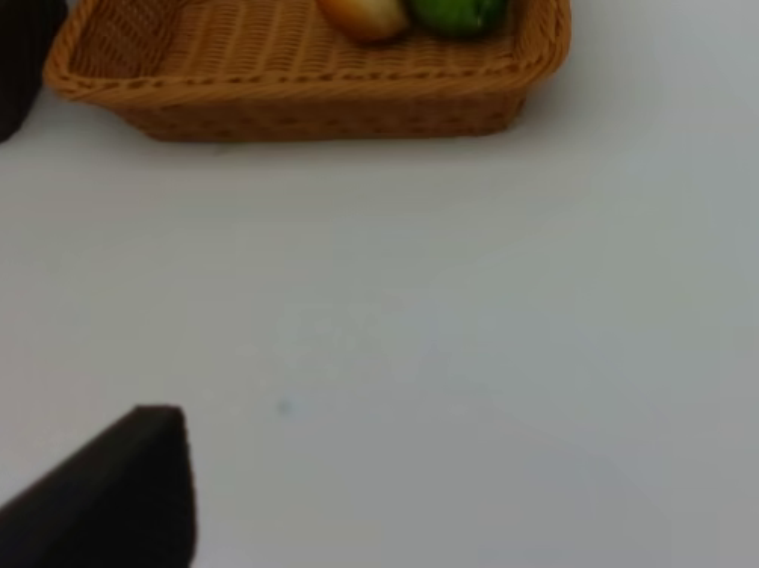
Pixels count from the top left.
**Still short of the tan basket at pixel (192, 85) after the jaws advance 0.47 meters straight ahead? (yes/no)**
No.

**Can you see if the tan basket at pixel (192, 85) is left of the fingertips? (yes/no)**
Yes.

